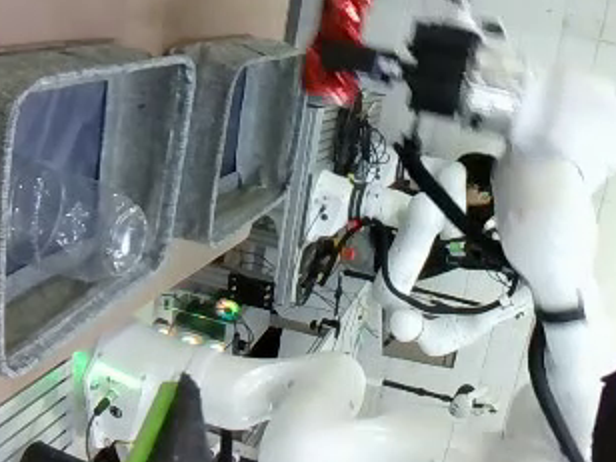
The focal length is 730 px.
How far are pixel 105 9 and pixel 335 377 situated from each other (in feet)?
2.037

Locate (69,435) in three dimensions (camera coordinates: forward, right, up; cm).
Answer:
(103.2, -36.3, -30.8)

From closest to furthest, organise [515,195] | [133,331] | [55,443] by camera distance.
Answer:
[515,195] → [55,443] → [133,331]

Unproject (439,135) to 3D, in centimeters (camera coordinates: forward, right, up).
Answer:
(351.2, 64.1, 47.1)

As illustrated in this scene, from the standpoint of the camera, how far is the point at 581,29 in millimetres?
3200

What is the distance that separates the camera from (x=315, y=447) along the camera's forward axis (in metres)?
0.910

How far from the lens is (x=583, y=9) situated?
10.403 feet

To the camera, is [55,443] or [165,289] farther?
[55,443]

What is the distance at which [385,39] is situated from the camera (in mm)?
3489

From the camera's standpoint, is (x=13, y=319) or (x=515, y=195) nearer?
(x=13, y=319)

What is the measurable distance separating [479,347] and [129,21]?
11.079ft

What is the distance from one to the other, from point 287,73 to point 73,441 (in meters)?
0.635

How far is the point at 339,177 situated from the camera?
212.7 cm

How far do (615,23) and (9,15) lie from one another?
3.226 m

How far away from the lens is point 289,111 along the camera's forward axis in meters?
1.038

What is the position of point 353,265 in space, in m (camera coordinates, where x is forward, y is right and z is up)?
(2.649, 0.163, -0.125)

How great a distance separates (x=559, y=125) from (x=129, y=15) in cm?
43.0

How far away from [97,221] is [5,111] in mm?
194

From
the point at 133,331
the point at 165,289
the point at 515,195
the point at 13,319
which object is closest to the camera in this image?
the point at 13,319

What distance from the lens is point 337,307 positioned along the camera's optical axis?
8.767ft

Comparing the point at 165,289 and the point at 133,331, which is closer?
the point at 165,289

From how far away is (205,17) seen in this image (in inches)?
33.20

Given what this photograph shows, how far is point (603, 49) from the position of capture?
319.1 cm
